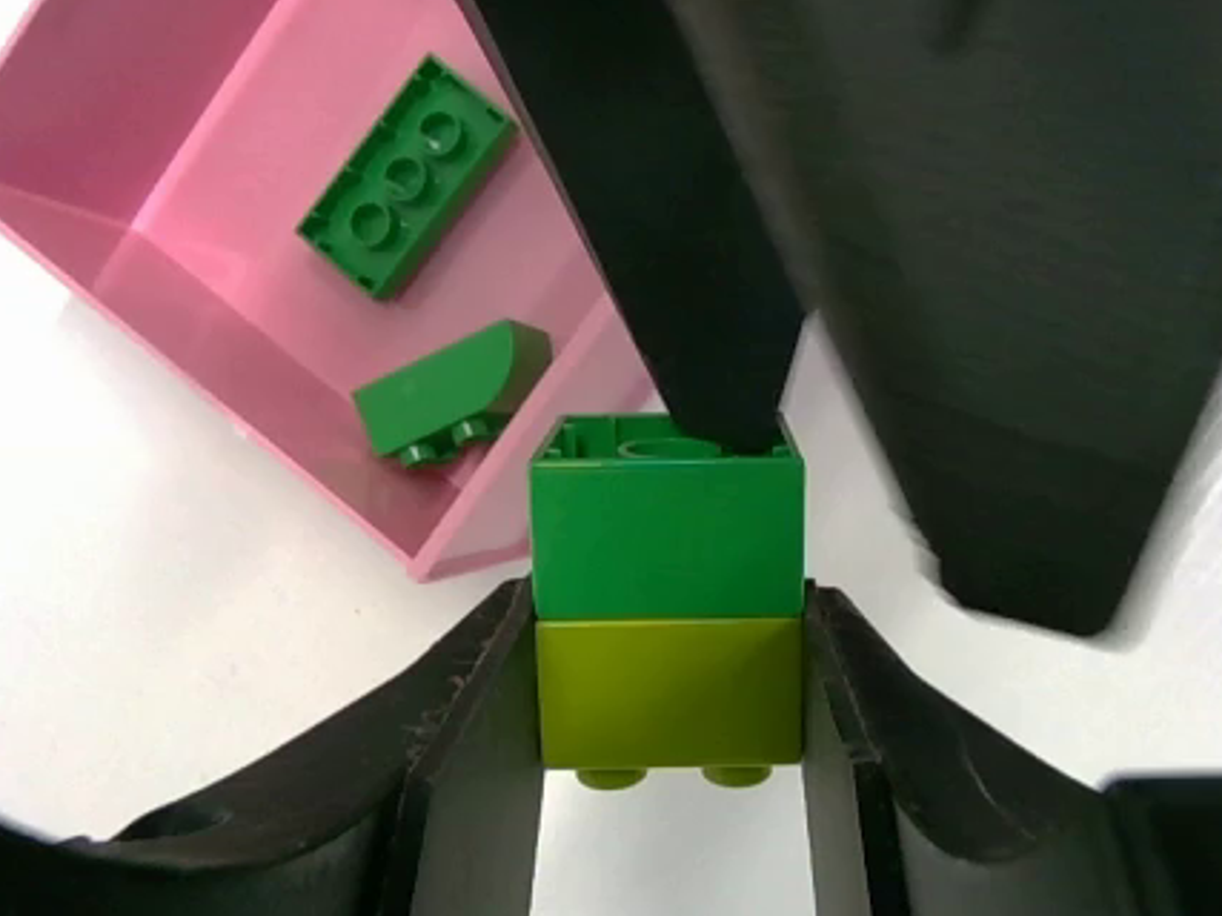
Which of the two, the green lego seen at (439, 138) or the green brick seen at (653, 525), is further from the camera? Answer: The green lego.
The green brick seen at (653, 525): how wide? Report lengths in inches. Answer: Around 1.2 inches.
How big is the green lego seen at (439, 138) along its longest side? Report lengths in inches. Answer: Around 2.4 inches.
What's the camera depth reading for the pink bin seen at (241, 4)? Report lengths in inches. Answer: Around 12.7 inches.
